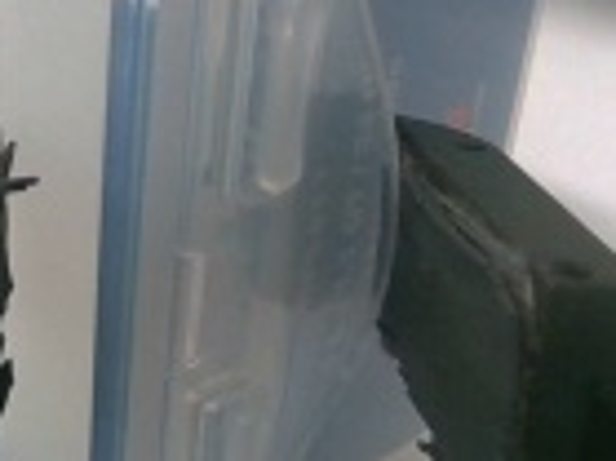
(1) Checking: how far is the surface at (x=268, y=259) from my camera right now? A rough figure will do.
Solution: 9 cm
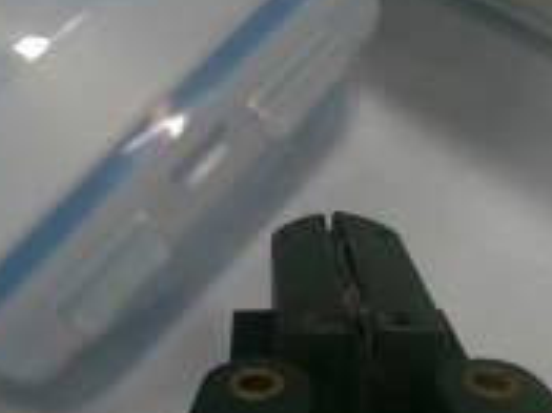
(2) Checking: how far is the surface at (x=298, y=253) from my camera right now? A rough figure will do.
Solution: 10 cm
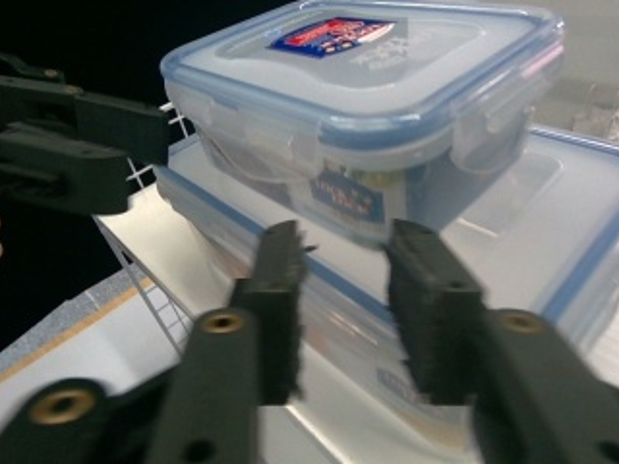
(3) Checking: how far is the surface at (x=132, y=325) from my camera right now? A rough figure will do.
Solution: 49 cm
